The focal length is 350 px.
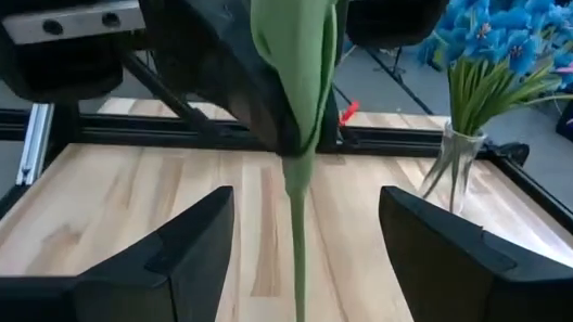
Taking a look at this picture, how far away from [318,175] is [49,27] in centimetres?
45.2

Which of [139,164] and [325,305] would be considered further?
[139,164]

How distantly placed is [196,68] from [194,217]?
0.204ft

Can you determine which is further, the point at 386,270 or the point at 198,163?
the point at 198,163

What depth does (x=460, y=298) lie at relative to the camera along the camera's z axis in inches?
2.75

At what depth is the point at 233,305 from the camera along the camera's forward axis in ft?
1.118

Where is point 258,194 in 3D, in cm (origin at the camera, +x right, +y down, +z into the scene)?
(-3.8, 4.6, 49.1)

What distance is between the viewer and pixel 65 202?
0.434 meters

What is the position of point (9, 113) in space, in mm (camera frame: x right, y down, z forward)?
(-460, -79, 571)

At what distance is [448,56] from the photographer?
333 mm

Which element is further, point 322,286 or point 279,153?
point 322,286

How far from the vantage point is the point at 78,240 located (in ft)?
1.267

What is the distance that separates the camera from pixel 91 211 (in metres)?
0.426

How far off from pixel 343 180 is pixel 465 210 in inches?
6.96

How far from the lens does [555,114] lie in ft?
10.920

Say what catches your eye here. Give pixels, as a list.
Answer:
- stem (297, 245)

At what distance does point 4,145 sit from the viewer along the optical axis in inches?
20.63

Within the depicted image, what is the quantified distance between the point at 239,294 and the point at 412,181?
1.101 ft
